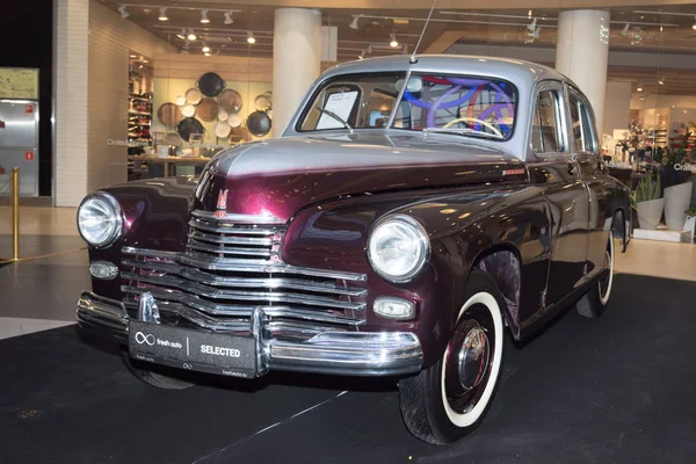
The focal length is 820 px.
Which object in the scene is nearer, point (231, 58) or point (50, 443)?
point (50, 443)

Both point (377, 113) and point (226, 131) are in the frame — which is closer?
point (377, 113)

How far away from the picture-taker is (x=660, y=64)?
11.9 metres

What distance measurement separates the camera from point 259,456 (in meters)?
3.26

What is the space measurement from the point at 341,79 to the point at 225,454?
8.13 ft

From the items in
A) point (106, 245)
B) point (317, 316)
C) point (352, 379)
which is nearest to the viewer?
point (317, 316)

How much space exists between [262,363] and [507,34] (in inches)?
422

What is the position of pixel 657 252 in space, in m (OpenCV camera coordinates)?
(3.70, 0.24, 9.84)

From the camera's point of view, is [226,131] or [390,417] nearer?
[390,417]

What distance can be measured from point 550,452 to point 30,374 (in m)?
2.63

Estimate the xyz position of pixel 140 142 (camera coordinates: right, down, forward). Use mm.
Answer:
(-3592, -1560, 14281)

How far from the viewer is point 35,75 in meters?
13.0

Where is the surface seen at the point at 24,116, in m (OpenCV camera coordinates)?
(-5.14, -1.84, 13.10)

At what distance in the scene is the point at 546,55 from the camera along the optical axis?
12.6 m

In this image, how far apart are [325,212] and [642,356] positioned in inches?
105

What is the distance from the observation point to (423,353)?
9.86 feet

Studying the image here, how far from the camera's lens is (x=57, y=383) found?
162 inches

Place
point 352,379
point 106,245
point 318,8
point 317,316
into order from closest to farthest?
1. point 317,316
2. point 106,245
3. point 352,379
4. point 318,8

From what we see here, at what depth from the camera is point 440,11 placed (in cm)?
1245

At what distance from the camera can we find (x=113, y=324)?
3.42 meters

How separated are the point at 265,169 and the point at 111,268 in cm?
85

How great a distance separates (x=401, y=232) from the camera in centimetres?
299

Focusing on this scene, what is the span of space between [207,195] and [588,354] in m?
2.71
